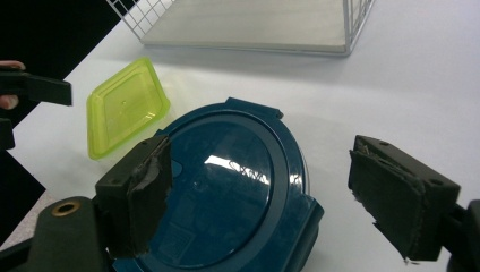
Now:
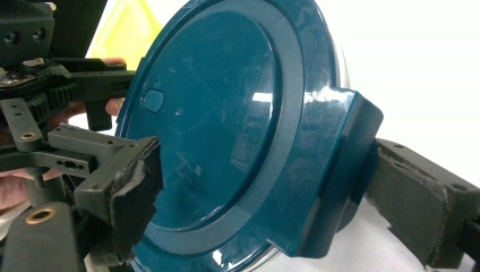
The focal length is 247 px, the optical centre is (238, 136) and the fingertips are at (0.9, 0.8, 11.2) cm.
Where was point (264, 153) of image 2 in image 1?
[262, 219]
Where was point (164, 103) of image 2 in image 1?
[183, 173]
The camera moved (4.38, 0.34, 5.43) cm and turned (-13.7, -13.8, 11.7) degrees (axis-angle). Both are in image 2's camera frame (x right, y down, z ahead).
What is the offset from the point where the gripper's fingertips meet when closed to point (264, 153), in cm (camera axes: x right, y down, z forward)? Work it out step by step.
Match in image 1: (262, 219)
Lens distortion: small
Corrected for the turn = (262, 219) rotated by (13.7, 13.8, -11.7) degrees = (333, 147)
Shift in x = 333 − 264 = 69 px
Pixels from centre = 333 − 238 = 95 px
Depth = (focal length × move right − pixels from centre × move ahead) / shift = (247 × 4.38 − 95 × 5.43) / 69 = (1081.86 − 515.85) / 69 = 566.01 / 69 = 8.2 cm
Right of the camera = (x − centre x) × depth / focal length = (264 − 238) × 8.2 / 247 = 0.9 cm
Down from the camera = (y − centre y) × depth / focal length = (153 − 136) × 8.2 / 247 = 0.6 cm
Offset = (right, down, depth) − fingertips = (0.9, 0.6, 8.2) − (0.9, 0.8, 11.2) = (0.0, -0.2, -3.0) cm
Would the fingertips close on that exact spot? maybe
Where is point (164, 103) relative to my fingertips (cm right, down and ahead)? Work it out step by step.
Match in image 1: (183, 173)
Lens distortion: small
Corrected for the turn = (183, 173) rotated by (13.7, 13.8, -11.7) degrees = (246, 118)
Shift in x = 246 − 164 = 82 px
Pixels from centre = 246 − 238 = 8 px
Depth = (focal length × move right − pixels from centre × move ahead) / shift = (247 × 4.38 − 8 × 5.43) / 82 = (1081.86 − 43.44) / 82 = 1038.42 / 82 = 12.7 cm
Right of the camera = (x − centre x) × depth / focal length = (164 − 238) × 12.7 / 247 = -3.8 cm
Down from the camera = (y − centre y) × depth / focal length = (103 − 136) × 12.7 / 247 = -1.7 cm
Offset = (right, down, depth) − fingertips = (-3.8, -1.7, 12.7) − (0.9, 0.8, 11.2) = (-4.7, -2.5, 1.5) cm
Would the fingertips close on that exact spot? no
